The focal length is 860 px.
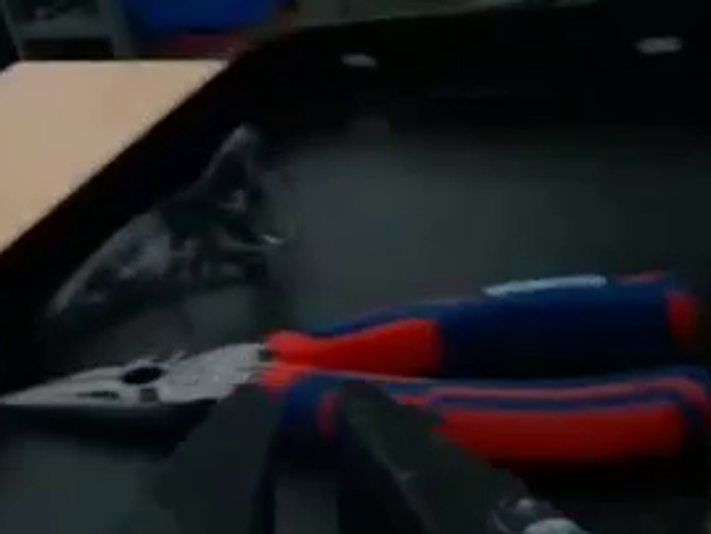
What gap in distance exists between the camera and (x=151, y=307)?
1.008 feet

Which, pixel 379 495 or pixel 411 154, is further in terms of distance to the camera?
pixel 411 154

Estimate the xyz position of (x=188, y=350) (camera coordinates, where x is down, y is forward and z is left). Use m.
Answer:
(0.028, 0.282, 0.056)

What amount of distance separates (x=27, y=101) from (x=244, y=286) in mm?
1546

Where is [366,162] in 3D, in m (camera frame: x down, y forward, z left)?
(-0.044, 0.365, -0.003)

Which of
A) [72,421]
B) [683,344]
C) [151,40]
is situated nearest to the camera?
[683,344]

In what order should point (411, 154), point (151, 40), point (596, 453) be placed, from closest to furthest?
point (596, 453) < point (411, 154) < point (151, 40)

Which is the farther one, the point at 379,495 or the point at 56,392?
the point at 56,392

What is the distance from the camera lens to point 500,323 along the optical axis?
0.242 m

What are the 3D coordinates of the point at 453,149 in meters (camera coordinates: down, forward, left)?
(-0.048, 0.360, -0.038)

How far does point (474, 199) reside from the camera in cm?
32.5

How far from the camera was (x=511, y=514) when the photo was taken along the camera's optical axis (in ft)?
0.237

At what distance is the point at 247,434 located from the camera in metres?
0.087

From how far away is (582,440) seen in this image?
21.1 centimetres

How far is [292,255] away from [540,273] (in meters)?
0.089

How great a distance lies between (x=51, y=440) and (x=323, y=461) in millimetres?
93

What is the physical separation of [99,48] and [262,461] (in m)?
3.571

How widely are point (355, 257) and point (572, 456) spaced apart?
121 millimetres

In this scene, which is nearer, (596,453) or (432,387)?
(596,453)

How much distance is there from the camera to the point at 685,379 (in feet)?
0.701

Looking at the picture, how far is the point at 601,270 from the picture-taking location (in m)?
0.276

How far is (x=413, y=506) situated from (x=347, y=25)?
0.358m

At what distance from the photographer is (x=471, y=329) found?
0.244m
